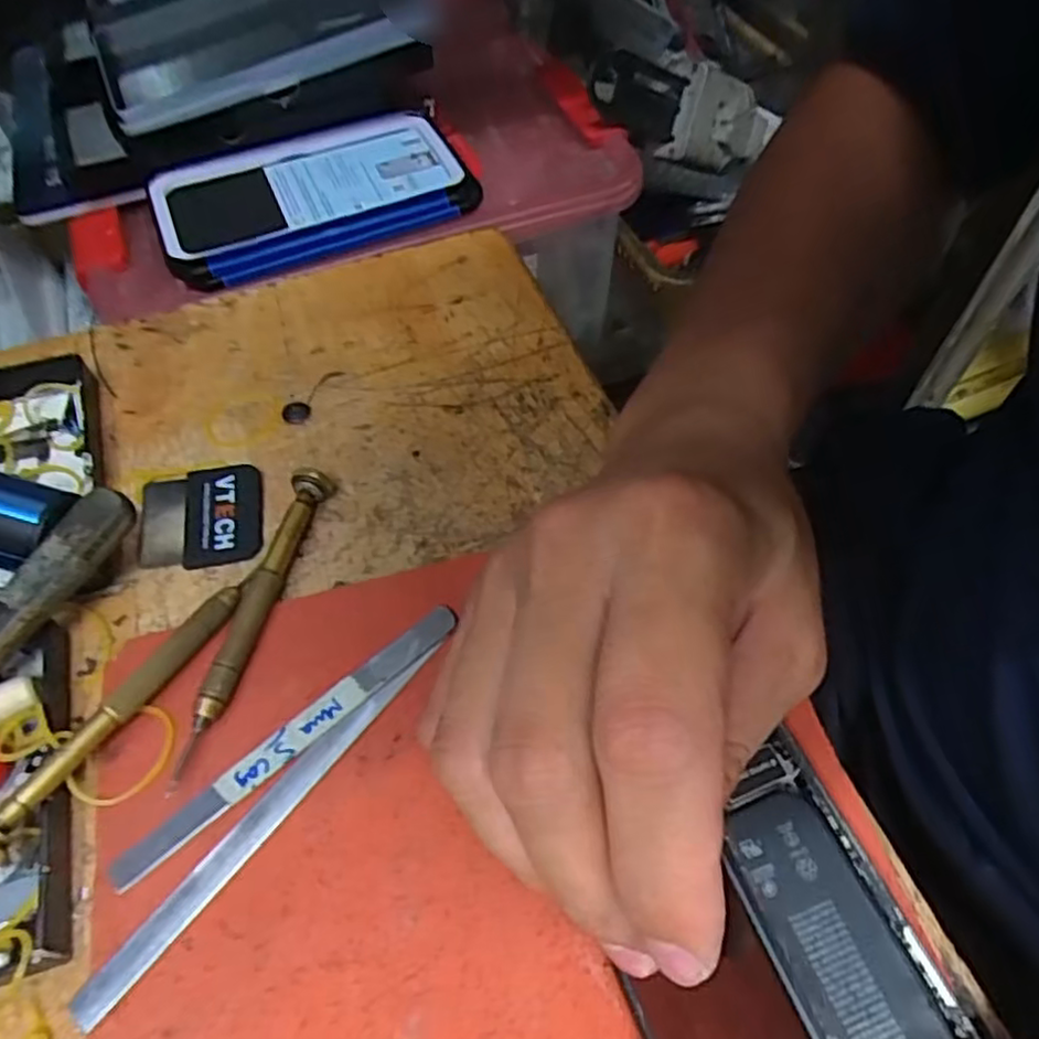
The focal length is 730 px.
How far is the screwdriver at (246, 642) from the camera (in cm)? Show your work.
Edge pixels: (324, 472), (172, 779)
Real size parallel to the image plane ≈ 10.8 cm
Size in pixels = √((324 - 172)² + (779 - 472)²) = 343 px
Distance = focal length · real size / size in pixels = 730 · 10.8 / 343 = 23.0 cm
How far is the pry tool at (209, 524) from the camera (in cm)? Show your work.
Edge pixels: (140, 517), (263, 517)
Real size parallel to the image plane ≈ 4.3 cm
Size in pixels = 263 - 140 = 123 px
Distance = focal length · real size / size in pixels = 730 · 4.3 / 123 = 25.5 cm
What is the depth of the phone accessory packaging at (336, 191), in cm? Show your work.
Edge pixels: (160, 244), (463, 161)
Real size parallel to the image plane ≈ 17.1 cm
Size in pixels = √((463 - 160)² + (244 - 161)²) = 314 px
Distance = focal length · real size / size in pixels = 730 · 17.1 / 314 = 39.8 cm
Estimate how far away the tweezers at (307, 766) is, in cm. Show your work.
Edge pixels: (444, 605), (72, 1015)
Real size parallel to the image plane ≈ 15.6 cm
Size in pixels = √((444 - 72)² + (1015 - 605)²) = 554 px
Distance = focal length · real size / size in pixels = 730 · 15.6 / 554 = 20.6 cm
